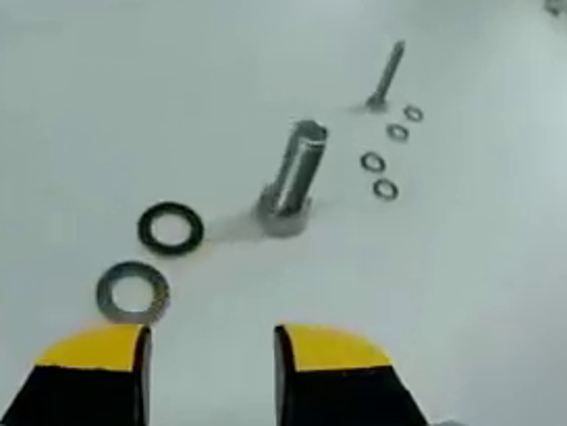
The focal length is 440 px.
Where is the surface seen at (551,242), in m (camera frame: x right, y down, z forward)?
(0.213, 0.032, 0.301)

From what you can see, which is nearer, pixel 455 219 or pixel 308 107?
pixel 455 219

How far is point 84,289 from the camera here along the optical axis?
20.0 cm

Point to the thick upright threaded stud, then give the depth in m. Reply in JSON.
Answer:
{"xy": [291, 179], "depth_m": 0.225}

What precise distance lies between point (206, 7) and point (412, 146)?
238 mm

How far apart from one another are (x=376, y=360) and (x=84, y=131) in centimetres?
23.8

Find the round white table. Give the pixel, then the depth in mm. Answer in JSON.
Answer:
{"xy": [32, 63], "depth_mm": 286}

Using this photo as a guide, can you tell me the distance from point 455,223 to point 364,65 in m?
0.176

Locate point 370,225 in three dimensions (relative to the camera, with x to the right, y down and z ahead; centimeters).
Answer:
(5.4, 0.9, 27.2)

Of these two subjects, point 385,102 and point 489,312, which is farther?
point 385,102

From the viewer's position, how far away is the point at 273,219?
253 mm

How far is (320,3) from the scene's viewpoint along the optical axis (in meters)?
0.448

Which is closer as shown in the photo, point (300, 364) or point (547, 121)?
point (300, 364)

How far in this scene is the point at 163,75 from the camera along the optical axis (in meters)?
0.311

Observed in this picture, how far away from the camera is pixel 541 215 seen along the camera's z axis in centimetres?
31.8

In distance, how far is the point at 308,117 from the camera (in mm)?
320

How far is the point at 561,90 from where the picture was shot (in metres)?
0.481

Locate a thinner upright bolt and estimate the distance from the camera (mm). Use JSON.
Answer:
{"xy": [387, 73], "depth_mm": 321}

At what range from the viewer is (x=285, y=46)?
0.373 meters

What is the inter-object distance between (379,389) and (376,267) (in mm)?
171
